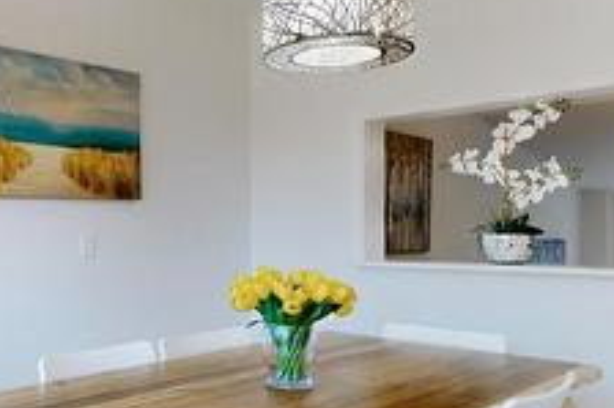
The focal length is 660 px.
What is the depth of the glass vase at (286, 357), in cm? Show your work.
Opposite edges: (290, 324), (290, 391)
True span: about 17.5 cm
Apparent span = 391 - 324 = 67 px
Distance = focal length * true span / apparent span = 660 * 17.5 / 67 = 172.4 cm
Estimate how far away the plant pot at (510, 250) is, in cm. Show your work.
Opposite edges: (481, 248), (532, 249)
True span: about 21.8 cm
Apparent span = sqrt((532 - 481)^2 + (249 - 248)^2) = 51 px
Distance = focal length * true span / apparent span = 660 * 21.8 / 51 = 282.1 cm
